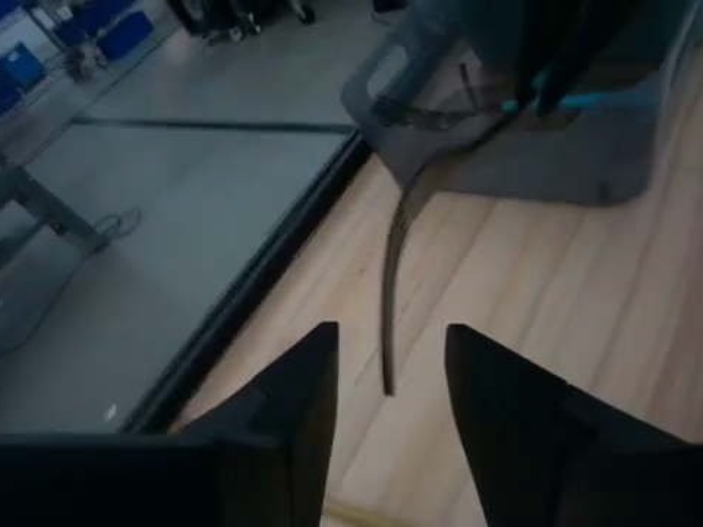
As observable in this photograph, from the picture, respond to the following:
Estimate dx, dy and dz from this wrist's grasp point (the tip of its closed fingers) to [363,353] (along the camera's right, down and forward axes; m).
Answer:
(-0.004, 0.034, 0.175)

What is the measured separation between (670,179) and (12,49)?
5.75 meters

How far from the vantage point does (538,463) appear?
0.07m

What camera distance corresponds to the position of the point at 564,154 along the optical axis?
0.26 m

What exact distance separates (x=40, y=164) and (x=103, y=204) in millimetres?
1474

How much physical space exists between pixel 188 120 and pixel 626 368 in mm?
3154

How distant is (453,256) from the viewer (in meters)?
0.30

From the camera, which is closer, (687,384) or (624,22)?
(624,22)

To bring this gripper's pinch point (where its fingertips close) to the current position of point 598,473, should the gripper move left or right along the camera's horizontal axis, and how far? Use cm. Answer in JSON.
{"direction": "right", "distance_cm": 1.6}

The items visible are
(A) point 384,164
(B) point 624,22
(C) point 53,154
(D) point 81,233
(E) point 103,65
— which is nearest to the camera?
(B) point 624,22

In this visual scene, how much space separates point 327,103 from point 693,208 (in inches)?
88.60

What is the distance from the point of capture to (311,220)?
0.38m

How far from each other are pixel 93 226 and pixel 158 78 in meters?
1.81

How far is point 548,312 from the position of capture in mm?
249

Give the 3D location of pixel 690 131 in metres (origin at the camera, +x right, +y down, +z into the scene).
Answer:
(0.205, -0.080, 0.282)

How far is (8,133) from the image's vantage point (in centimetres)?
465.5

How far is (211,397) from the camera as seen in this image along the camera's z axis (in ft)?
1.03

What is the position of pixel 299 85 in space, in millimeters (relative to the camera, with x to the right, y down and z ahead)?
(-287, -983, 2628)

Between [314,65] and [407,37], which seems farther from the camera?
[314,65]

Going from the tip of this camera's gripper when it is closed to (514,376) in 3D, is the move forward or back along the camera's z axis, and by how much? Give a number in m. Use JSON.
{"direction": "back", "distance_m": 0.033}

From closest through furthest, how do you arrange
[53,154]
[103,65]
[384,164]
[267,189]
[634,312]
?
[634,312], [384,164], [267,189], [53,154], [103,65]

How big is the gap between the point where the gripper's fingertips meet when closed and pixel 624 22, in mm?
98

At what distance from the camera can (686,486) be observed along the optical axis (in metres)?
0.04

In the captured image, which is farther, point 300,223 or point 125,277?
point 125,277

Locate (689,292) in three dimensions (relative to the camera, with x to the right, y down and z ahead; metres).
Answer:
(0.162, 0.014, 0.224)

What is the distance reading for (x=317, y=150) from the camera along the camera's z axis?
6.933ft

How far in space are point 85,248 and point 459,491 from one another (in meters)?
2.68
